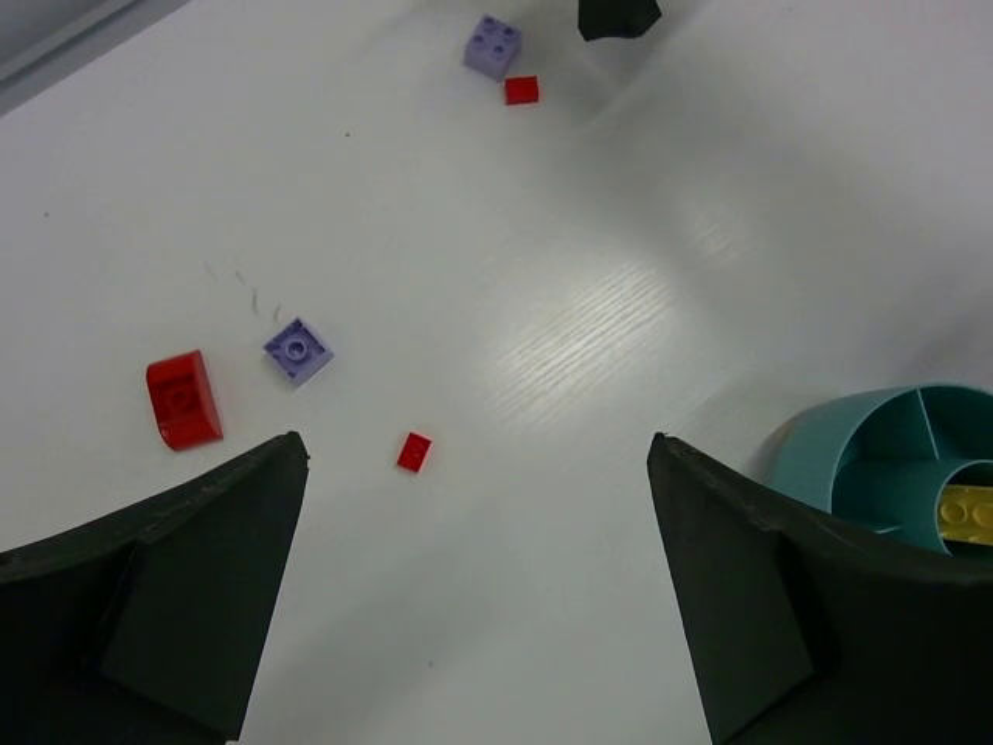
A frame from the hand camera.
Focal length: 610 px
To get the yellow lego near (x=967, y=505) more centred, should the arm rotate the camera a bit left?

no

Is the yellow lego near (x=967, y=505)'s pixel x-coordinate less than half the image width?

no

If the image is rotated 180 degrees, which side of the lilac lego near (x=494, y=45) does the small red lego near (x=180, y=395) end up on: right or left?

right

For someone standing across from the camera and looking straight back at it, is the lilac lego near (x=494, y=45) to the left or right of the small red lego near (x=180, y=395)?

left

